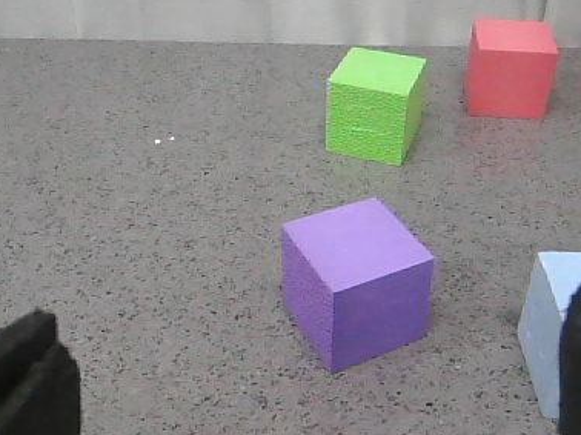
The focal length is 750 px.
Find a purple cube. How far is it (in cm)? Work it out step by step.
Pixel: (357, 271)
Edge pixels: (332, 210), (387, 350)
Span in pixels = sqrt((387 - 332)**2 + (350 - 210)**2) = 150 px
Actual span ~ 8.2 cm
Distance = focal length * actual span / span in pixels = 750 * 8.2 / 150 = 41.0 cm
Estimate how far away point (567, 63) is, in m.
0.706
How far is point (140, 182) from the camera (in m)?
0.539
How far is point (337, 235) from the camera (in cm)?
39.9
